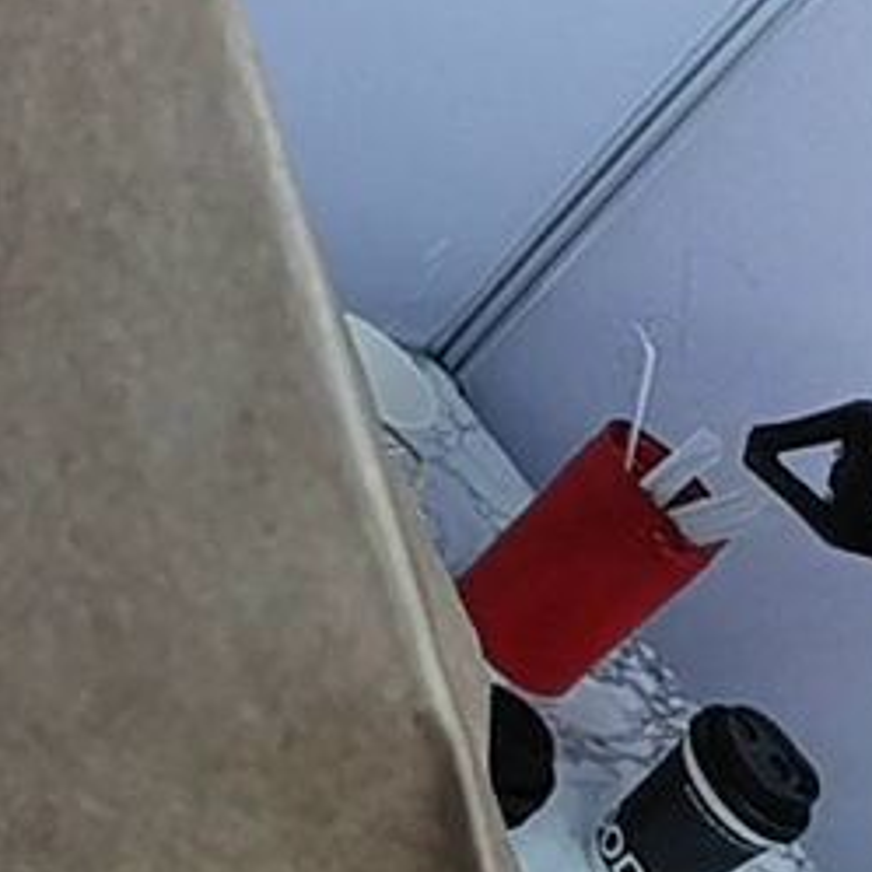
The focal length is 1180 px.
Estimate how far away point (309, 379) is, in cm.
6.6
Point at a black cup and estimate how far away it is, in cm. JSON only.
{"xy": [733, 789], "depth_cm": 60.6}
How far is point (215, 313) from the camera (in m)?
0.063
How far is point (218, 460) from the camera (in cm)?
6.5
